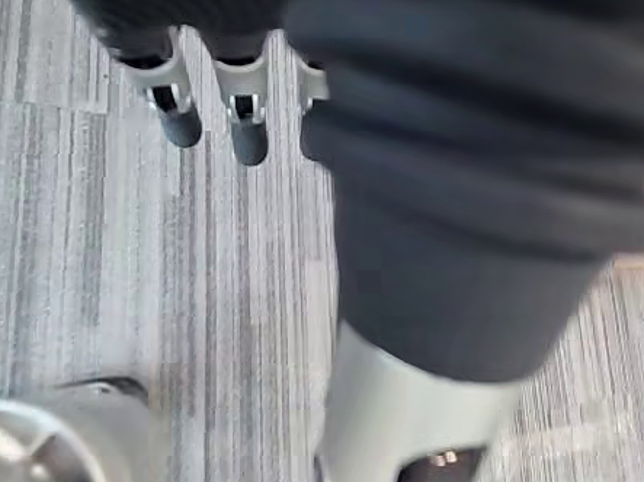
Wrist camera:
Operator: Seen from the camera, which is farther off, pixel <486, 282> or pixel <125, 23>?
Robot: Pixel <125, 23> is further away.
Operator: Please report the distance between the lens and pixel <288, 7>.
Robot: Depth: 5.9 cm.
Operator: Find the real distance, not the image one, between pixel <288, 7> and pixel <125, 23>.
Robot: Somewhere around 4.9 cm.
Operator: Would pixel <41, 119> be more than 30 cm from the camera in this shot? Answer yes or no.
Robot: yes
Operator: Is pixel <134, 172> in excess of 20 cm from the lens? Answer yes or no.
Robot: yes
